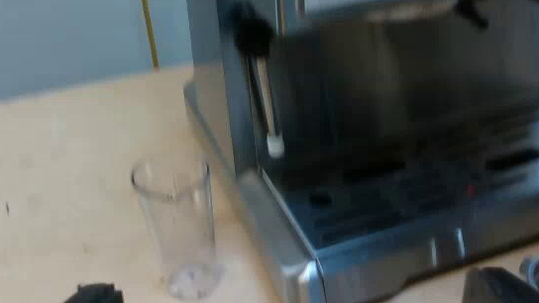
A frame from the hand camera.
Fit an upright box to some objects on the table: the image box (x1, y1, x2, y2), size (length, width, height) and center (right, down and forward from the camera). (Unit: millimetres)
1. clear drinking glass: [132, 157, 221, 301]; [50, 49, 113]; [-63, 60, 435] mm

